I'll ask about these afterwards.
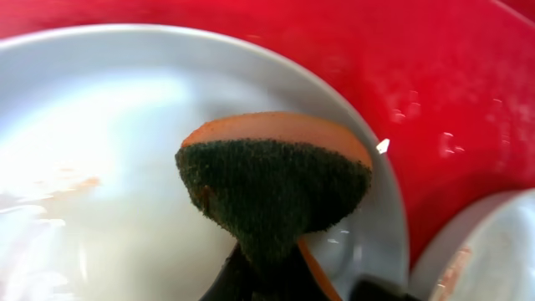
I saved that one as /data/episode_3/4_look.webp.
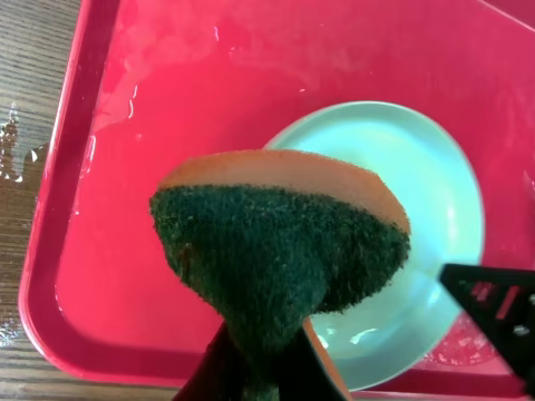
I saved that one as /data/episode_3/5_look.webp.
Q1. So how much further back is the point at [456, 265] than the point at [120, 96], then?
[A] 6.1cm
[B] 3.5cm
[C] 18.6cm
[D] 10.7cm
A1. A

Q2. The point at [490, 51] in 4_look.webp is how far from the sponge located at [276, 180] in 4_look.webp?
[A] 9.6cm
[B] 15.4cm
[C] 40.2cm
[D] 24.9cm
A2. B

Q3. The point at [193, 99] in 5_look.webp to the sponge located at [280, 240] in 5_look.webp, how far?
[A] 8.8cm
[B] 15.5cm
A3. B

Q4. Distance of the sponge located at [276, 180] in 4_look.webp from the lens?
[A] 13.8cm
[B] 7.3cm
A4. B

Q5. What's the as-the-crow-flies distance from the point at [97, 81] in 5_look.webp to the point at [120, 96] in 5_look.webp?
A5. 1.2cm.

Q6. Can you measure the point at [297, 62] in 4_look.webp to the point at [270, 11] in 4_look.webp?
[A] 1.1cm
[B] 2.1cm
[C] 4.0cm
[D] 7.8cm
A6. B

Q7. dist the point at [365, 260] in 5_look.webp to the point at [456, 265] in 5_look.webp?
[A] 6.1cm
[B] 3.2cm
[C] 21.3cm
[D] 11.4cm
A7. C

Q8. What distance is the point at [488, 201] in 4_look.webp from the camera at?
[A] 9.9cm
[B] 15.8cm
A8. B

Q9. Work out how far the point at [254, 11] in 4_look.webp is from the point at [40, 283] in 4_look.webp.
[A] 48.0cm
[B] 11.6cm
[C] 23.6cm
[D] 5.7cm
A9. B

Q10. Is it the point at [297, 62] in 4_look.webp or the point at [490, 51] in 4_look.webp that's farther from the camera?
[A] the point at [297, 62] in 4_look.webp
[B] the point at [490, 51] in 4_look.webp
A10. B

